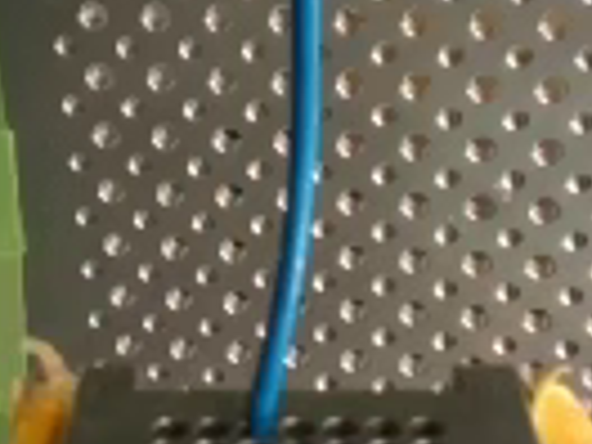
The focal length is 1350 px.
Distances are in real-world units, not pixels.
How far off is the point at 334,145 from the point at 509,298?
0.08 meters

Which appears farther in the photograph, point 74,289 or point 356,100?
point 74,289

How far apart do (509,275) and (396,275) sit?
3.6cm

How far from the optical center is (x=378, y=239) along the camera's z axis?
1.431 feet

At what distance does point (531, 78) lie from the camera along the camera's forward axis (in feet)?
1.32

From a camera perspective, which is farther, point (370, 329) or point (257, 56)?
point (370, 329)

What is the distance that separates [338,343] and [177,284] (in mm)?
58

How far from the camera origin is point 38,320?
0.47 m

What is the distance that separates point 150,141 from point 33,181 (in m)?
0.04

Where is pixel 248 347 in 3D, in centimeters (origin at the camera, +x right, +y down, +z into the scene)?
(-1.6, 4.3, 46.5)

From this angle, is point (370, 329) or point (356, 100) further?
point (370, 329)

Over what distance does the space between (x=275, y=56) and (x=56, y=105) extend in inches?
2.93

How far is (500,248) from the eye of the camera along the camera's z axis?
431 millimetres

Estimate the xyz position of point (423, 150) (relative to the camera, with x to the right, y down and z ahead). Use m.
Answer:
(0.040, -0.022, 0.420)

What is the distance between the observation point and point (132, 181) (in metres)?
0.44

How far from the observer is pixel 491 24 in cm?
39.8

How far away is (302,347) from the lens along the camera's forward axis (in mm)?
462

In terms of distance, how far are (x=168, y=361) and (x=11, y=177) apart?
8.5cm

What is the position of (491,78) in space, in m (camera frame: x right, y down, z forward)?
(0.058, -0.043, 0.405)

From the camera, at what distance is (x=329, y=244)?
0.44 meters

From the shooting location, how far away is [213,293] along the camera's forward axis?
0.46 metres
